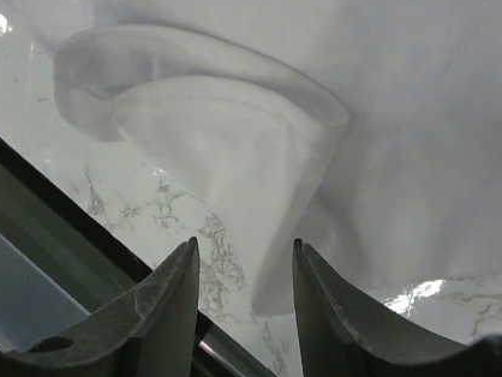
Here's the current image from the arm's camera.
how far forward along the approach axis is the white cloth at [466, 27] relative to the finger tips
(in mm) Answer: 53 millimeters
